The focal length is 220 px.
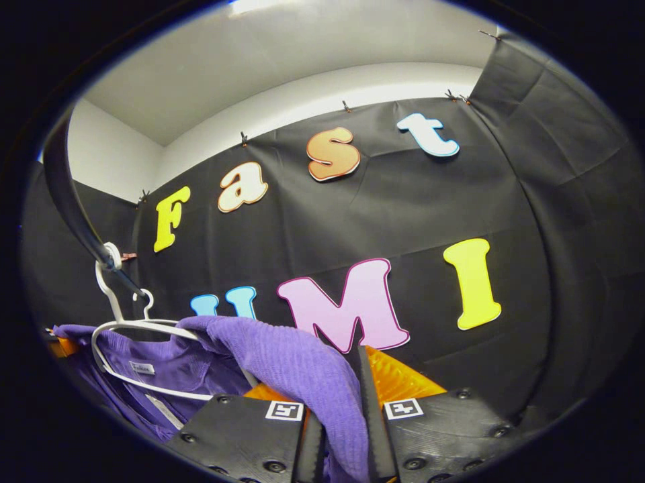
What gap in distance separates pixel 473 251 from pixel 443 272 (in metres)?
0.114

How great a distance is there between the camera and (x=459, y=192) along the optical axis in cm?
56.4

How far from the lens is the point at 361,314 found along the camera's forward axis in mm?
546

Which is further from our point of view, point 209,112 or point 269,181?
point 209,112

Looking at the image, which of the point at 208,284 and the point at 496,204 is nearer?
the point at 496,204

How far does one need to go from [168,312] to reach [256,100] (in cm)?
191.8

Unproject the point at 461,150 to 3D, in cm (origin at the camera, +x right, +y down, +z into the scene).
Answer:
(50.2, -38.8, 60.2)

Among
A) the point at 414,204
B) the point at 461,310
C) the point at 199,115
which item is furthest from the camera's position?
the point at 199,115

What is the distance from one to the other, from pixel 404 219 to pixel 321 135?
1.687 ft

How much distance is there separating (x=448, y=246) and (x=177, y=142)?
246.7 centimetres

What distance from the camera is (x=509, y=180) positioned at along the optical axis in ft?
1.691

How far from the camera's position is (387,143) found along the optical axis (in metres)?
0.683

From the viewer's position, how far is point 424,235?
0.557 metres

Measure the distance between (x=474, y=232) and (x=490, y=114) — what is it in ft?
2.360

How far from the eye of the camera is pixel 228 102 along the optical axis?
1.594 m

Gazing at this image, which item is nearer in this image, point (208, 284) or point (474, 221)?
point (474, 221)

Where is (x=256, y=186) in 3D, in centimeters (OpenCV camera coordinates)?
(-25.3, -23.7, 76.6)

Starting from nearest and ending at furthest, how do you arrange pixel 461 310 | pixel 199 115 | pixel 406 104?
pixel 461 310 < pixel 406 104 < pixel 199 115

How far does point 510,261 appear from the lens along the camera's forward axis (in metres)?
0.452

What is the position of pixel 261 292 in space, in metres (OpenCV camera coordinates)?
(-0.193, 0.181, 0.642)

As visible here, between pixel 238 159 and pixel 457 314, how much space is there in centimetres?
104.6

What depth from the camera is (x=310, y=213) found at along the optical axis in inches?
26.42

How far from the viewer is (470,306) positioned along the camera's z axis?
460mm
